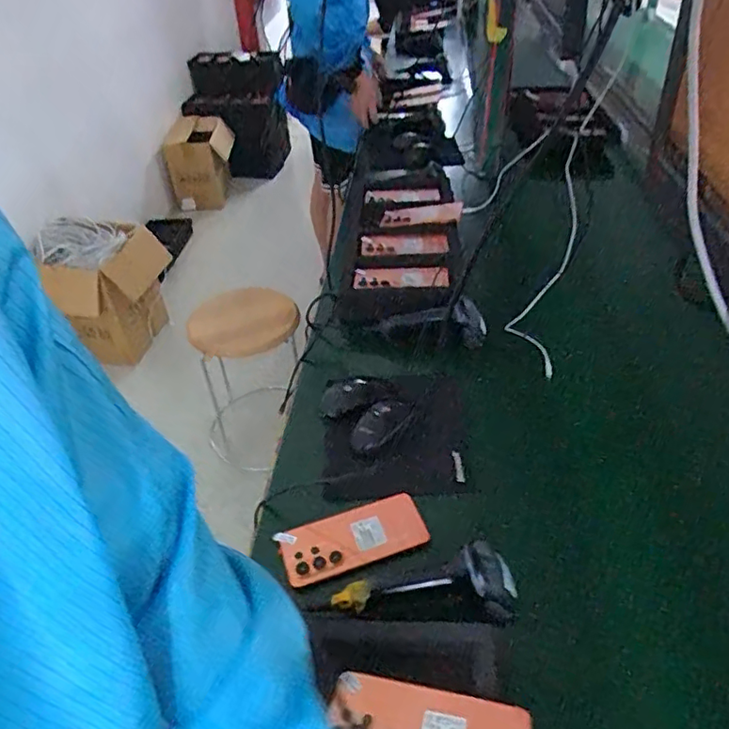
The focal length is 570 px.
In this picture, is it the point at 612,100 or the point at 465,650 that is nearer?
the point at 465,650

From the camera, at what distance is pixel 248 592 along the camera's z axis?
1.180 ft

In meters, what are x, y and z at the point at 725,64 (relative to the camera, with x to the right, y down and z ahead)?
(0.184, -0.152, 0.291)

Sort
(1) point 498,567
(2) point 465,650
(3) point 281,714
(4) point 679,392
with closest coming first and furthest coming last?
(3) point 281,714, (2) point 465,650, (1) point 498,567, (4) point 679,392

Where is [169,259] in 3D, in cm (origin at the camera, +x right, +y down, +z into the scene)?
(-66.5, -35.9, 198.2)

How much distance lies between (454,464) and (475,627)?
0.810ft

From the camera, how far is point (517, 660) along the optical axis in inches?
19.79

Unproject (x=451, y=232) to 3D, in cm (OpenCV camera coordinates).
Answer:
(16.5, -24.9, 108.9)

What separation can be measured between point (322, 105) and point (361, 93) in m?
0.122

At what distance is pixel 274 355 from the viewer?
1536 millimetres

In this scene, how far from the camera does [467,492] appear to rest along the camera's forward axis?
0.711 m

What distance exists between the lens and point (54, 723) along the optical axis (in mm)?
236

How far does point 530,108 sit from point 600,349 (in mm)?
949

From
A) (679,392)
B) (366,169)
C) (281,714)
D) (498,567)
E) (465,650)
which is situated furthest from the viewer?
(366,169)

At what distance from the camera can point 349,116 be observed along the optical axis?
1634 mm

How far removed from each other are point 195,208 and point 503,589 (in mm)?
2598

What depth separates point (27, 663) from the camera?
22.7 cm

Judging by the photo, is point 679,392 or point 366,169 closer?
point 679,392

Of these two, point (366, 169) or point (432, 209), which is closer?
point (432, 209)

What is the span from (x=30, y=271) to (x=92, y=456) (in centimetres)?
8.4

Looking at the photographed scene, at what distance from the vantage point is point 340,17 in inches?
60.58

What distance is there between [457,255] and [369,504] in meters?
0.534

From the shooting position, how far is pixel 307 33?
1622 mm
